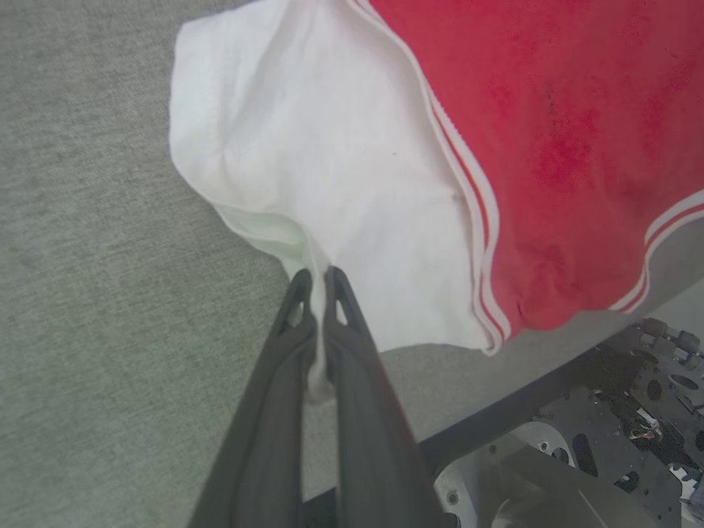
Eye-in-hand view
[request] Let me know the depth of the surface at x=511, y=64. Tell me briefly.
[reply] From the lens, the surface at x=511, y=64 is about 147 mm away.
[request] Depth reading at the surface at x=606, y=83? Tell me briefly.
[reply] From where the picture was taken, the surface at x=606, y=83 is about 162 mm away.
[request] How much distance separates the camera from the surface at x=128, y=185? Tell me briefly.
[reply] In camera coordinates, the surface at x=128, y=185 has a depth of 110 mm.
